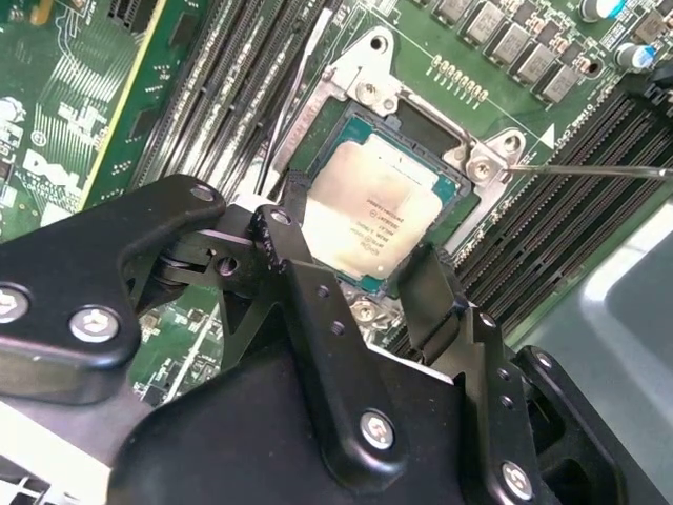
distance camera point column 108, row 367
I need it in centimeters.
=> About 5.7 centimeters
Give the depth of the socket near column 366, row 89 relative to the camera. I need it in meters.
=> About 0.131 meters
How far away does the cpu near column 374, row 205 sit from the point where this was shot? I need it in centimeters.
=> About 14.7 centimeters
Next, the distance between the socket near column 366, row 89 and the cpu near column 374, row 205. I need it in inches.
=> About 1.5 inches
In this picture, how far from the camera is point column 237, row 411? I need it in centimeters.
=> About 6.3 centimeters
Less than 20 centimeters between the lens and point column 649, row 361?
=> Yes
